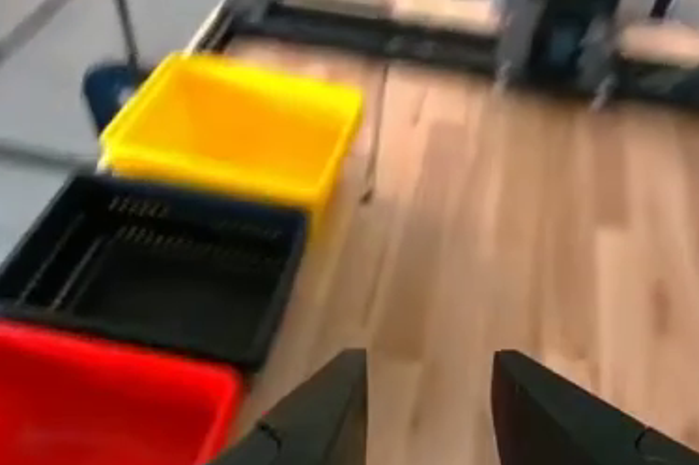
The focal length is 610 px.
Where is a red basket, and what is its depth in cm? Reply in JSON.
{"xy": [27, 411], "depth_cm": 34.8}
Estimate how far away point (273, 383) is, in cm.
42.3
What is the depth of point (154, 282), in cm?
44.7
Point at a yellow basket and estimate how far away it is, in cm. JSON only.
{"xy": [234, 127], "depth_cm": 49.2}
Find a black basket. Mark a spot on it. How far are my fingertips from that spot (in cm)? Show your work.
Where the fingertips would meet: pixel (442, 380), depth ≈ 11.0 cm
Black basket: pixel (150, 266), depth ≈ 45.4 cm
Forward = object depth − fingertip depth = 45.4 − 11.0 = 34.4 cm
Right of the fingertips ≈ -18.7 cm
Down from the fingertips ≈ -2.6 cm
Total distance = √(forward² + right² + down²) = √(34.4² + (-18.7)² + (-2.6)²) = 39.2 cm
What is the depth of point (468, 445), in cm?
40.6
